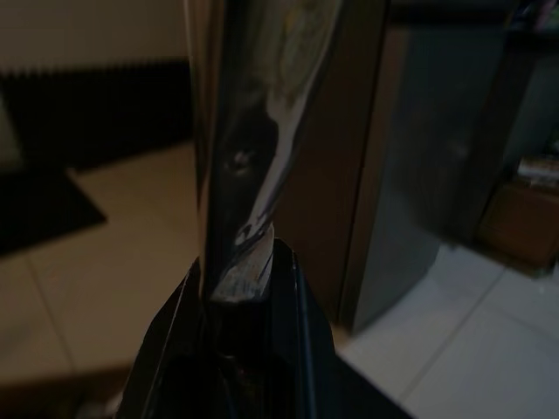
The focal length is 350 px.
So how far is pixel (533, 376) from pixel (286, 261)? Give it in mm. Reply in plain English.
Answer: Looks like 1066 millimetres.
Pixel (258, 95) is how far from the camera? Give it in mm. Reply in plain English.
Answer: 70 millimetres or so.
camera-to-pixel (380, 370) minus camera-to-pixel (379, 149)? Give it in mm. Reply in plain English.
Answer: 164 millimetres farther.
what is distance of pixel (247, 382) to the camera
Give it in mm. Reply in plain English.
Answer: 71 millimetres from the camera.
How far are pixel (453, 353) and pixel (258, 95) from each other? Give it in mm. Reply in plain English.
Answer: It's about 1024 millimetres.
